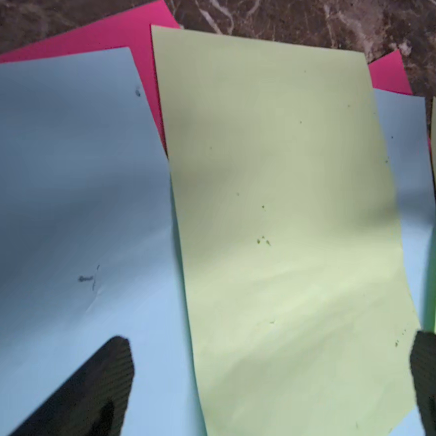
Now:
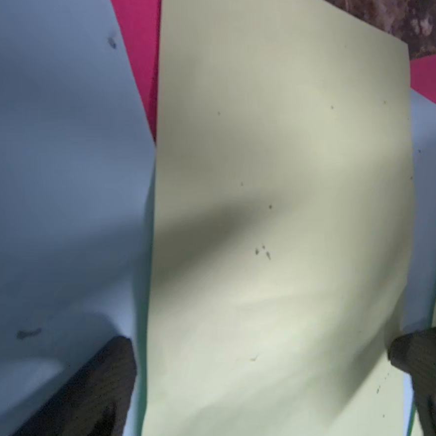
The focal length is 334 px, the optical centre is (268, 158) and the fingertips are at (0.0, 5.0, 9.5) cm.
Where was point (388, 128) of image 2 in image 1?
[356, 126]
